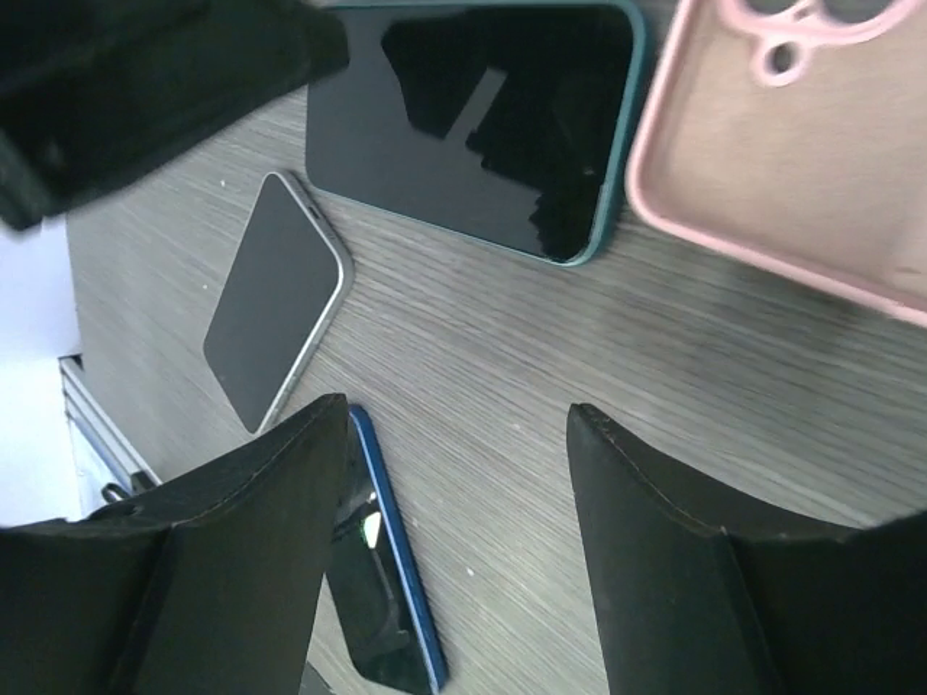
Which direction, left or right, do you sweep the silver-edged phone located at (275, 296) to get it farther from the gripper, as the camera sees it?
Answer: left
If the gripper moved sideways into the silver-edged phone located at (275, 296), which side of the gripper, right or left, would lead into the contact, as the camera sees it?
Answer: left
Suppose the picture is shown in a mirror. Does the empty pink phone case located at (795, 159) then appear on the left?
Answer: yes
